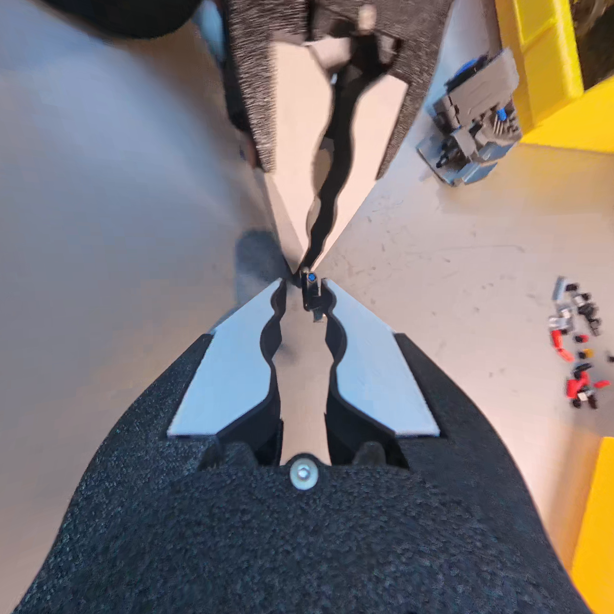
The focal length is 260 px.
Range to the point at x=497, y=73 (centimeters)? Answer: 17.2cm.
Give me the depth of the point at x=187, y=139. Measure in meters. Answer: 0.157m.
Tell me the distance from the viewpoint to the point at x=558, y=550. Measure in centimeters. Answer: 21.9cm.
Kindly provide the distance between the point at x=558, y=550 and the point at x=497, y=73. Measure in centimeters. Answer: 37.6cm.
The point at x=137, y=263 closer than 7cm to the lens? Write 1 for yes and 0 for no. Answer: 0
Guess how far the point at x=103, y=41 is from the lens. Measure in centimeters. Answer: 14.8cm.
